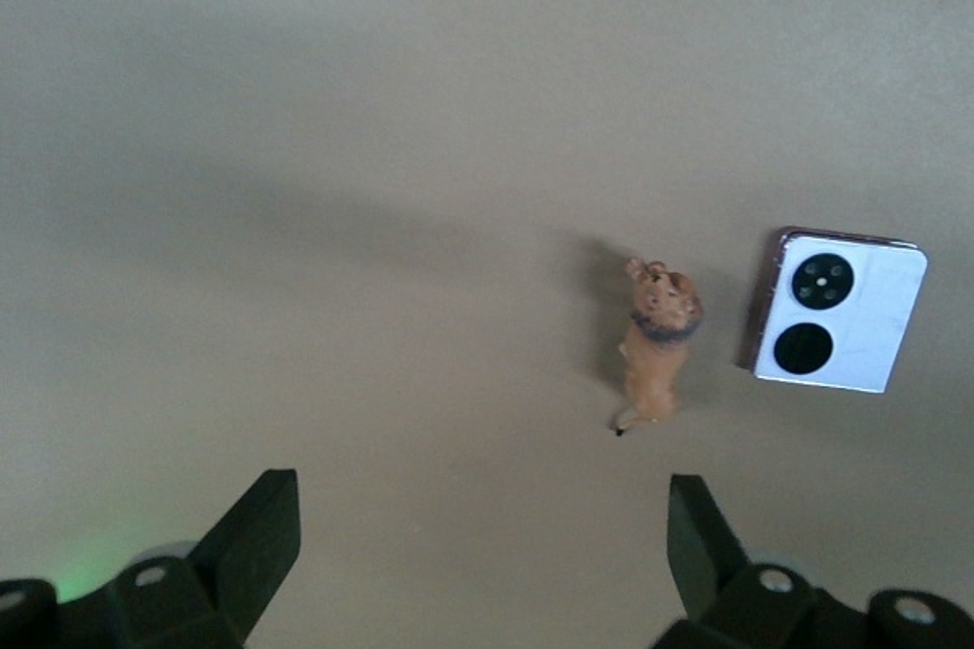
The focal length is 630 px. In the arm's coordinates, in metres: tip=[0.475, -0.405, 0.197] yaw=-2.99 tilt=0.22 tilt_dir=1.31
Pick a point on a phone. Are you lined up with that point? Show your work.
Phone: pixel (841, 291)
Where the gripper would land: (537, 281)
Gap right in the picture ≈ 0.161 m
Gap up in the picture ≈ 0.002 m
Picture right, in the arm's axes = (cos(yaw), sin(yaw)) = (cos(-2.99), sin(-2.99)) = (-0.989, -0.151)
Picture up, in the arm's axes = (-sin(yaw), cos(yaw)) = (0.151, -0.989)
Move = gap right * picture right + gap up * picture up = 0.161 * (-0.989, -0.151) + 0.002 * (0.151, -0.989) = (-0.159, -0.026) m
Goal = tip + move = (0.475, -0.405) + (-0.159, -0.026) = (0.316, -0.431) m
Length of the move = sqrt((-0.159)^2 + (-0.026)^2) = 0.161 m
Lined up (within 0.02 m)? 0.161 >= 0.02, so no
